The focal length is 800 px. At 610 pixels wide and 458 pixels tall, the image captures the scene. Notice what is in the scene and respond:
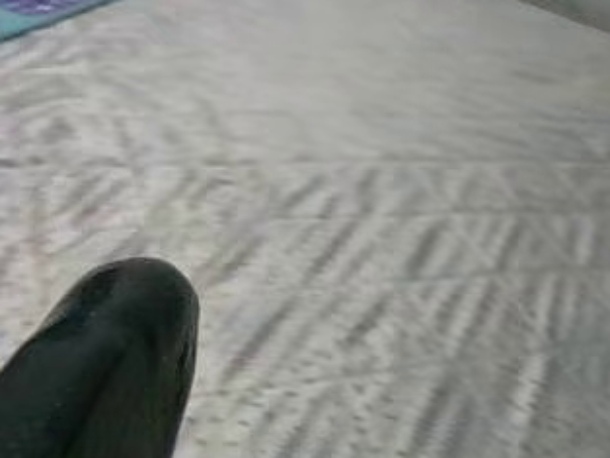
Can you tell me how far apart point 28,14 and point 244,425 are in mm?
638

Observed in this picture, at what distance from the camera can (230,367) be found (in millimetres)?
577

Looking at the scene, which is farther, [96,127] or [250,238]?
[96,127]

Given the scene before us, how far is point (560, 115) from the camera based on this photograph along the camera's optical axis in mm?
1007

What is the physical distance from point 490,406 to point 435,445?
0.063 m

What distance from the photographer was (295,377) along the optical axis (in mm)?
577

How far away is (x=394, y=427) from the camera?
1.816 feet

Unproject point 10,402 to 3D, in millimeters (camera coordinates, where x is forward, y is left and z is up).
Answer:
(70, 25, -15)

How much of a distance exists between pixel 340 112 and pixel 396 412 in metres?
0.437

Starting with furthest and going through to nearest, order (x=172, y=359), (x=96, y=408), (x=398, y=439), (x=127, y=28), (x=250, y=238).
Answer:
(x=127, y=28)
(x=250, y=238)
(x=398, y=439)
(x=172, y=359)
(x=96, y=408)

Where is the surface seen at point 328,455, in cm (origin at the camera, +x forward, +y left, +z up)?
(52.7, -1.7, -15.2)

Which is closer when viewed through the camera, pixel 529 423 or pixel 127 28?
pixel 529 423

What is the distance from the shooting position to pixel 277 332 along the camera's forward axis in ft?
2.002

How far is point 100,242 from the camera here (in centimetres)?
66.6

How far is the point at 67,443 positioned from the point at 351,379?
52.8 cm

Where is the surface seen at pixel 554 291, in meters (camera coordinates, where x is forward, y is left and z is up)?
(0.708, -0.230, -0.058)

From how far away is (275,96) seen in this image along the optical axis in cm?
91.7

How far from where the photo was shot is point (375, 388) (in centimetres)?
58.0

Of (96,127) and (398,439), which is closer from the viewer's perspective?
(398,439)

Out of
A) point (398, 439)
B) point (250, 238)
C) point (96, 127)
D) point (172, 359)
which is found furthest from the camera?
point (96, 127)

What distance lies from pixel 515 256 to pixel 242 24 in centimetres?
51.4

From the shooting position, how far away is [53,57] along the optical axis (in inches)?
35.57

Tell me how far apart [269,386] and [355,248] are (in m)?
0.185
